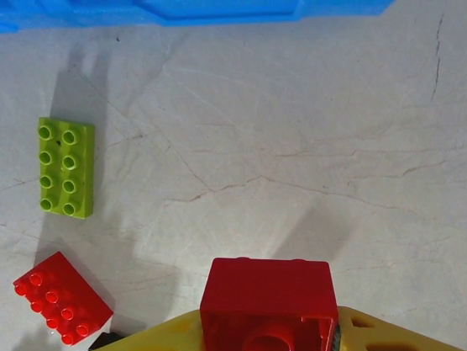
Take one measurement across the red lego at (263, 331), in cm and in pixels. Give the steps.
True size ~ 3.1 cm
Edges: (203, 331), (333, 331)
Size in the image = 333 - 203 = 130 px
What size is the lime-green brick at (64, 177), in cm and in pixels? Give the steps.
True size ~ 6.1 cm
Edges: (64, 213), (66, 121)
Size in the image = sqrt((66 - 64)**2 + (213 - 121)**2) = 92 px
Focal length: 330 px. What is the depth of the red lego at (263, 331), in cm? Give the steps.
Depth = focal length * true size / size in the image = 330 * 3.1 / 130 = 7.9 cm
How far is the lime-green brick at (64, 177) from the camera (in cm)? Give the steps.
Depth = focal length * true size / size in the image = 330 * 6.1 / 92 = 21.9 cm
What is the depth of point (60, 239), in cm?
24.3
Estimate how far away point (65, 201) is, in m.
0.222
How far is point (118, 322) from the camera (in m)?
0.260
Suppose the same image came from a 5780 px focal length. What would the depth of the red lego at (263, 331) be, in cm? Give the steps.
Depth = focal length * true size / size in the image = 5780 * 3.1 / 130 = 137.8 cm
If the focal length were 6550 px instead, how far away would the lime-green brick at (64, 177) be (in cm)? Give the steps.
Depth = focal length * true size / size in the image = 6550 * 6.1 / 92 = 434.3 cm
